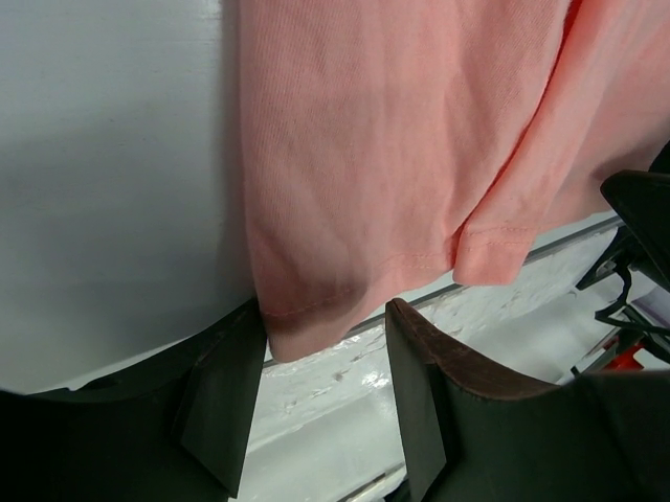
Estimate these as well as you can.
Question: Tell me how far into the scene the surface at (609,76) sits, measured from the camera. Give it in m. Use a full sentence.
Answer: The z-distance from the camera to the surface at (609,76) is 0.144 m.

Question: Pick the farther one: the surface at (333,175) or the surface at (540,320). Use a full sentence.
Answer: Between the surface at (333,175) and the surface at (540,320), the one lying at greater depth is the surface at (540,320).

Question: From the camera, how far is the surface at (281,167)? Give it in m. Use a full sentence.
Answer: The photo places the surface at (281,167) at a depth of 0.104 m.

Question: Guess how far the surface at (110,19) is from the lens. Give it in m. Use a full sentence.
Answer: The range from the camera to the surface at (110,19) is 0.069 m.

